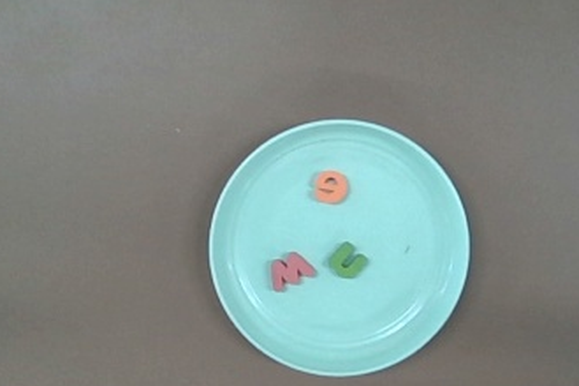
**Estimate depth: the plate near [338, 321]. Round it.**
55 centimetres

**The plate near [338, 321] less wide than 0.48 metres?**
yes

